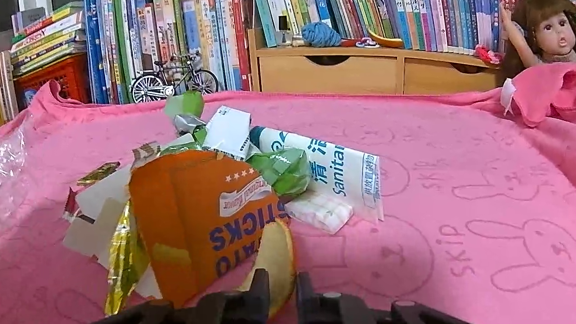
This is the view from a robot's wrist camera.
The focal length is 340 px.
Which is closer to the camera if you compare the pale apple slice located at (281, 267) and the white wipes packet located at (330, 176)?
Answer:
The pale apple slice.
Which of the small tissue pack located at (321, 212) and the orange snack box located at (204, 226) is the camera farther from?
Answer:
The small tissue pack.
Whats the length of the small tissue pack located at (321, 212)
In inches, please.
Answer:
1.6 inches.
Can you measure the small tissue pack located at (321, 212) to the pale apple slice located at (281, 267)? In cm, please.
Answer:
9.1 centimetres.
